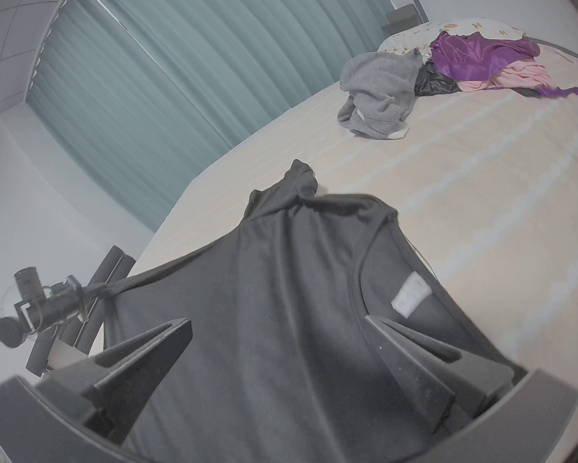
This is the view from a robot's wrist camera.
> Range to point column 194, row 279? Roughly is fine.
12 inches
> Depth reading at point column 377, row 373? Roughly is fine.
4 inches
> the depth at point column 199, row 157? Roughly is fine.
60 inches
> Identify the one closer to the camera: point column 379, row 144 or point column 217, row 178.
point column 379, row 144
